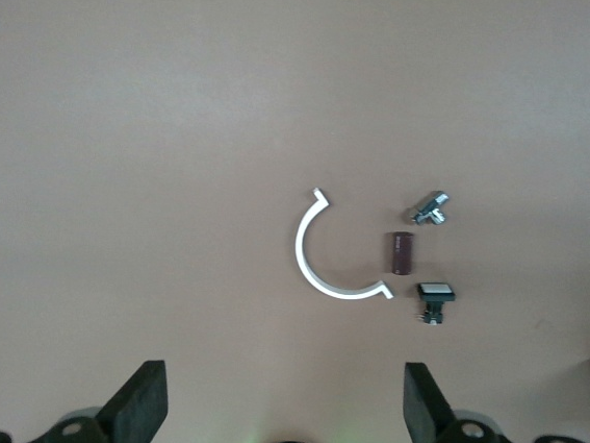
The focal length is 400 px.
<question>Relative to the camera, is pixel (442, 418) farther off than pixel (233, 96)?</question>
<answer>No.</answer>
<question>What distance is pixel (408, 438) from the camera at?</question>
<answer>67.1 centimeters.</answer>
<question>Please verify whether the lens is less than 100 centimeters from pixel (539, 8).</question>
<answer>Yes.</answer>
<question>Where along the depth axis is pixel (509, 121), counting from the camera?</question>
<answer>56.7 centimeters.</answer>
